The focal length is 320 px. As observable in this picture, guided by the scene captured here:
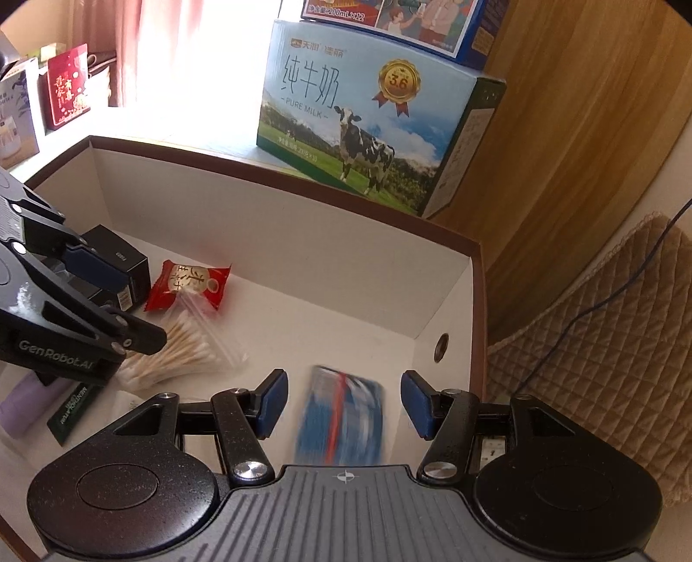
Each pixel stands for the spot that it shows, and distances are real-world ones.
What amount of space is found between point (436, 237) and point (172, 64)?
162.1 cm

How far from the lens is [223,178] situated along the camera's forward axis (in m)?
0.20

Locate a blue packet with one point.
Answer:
(341,415)

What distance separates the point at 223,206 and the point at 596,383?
0.54 meters

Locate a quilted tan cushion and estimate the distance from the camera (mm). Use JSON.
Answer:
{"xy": [606, 346], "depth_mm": 379}

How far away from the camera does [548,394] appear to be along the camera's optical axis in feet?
1.53

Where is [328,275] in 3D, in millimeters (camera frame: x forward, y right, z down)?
(247, -12, -19)

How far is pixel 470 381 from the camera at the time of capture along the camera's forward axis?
14.0 cm

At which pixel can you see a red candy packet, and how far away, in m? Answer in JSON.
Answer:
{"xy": [186, 281], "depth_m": 0.235}

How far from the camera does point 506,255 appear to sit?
1.909ft

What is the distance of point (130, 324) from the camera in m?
0.14

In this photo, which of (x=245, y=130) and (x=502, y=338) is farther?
(x=502, y=338)

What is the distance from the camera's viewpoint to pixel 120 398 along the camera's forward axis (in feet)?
0.56

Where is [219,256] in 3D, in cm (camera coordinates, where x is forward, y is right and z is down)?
(26.7, -11.0, -3.7)

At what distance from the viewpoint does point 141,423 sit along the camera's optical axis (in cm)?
7.2

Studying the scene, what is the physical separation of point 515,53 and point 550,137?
14.7 centimetres

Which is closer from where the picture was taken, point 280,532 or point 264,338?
point 280,532

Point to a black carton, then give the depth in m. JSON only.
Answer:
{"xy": [126, 263], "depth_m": 0.209}

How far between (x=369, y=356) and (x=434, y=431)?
168 mm

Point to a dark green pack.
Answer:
(72, 410)

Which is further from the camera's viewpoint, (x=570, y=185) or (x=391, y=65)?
(x=570, y=185)

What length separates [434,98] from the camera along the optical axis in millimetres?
252
